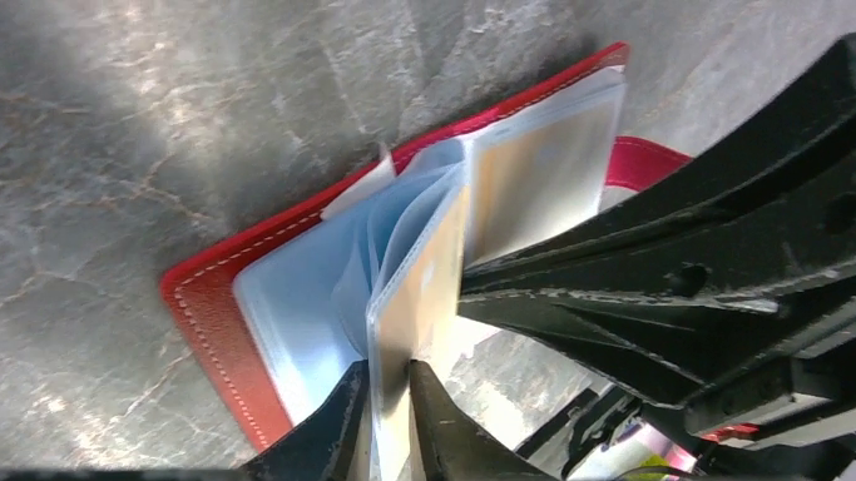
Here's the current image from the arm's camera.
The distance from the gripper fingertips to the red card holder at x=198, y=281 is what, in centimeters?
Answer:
5.5cm
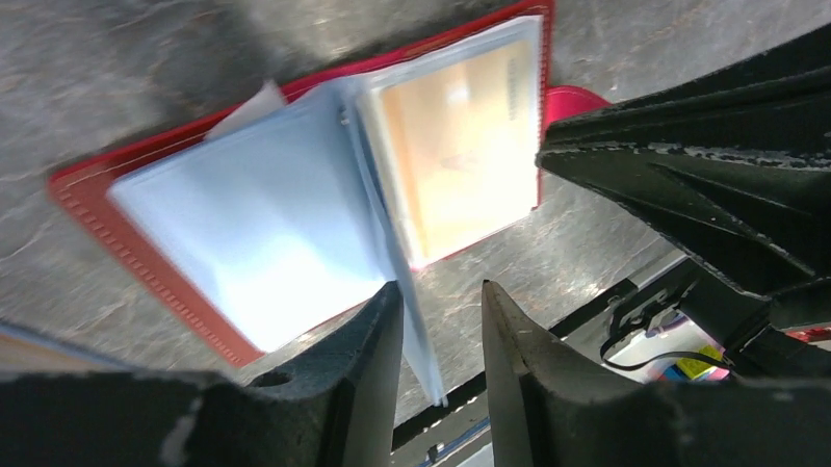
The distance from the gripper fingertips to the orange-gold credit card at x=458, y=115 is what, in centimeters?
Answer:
5.9cm
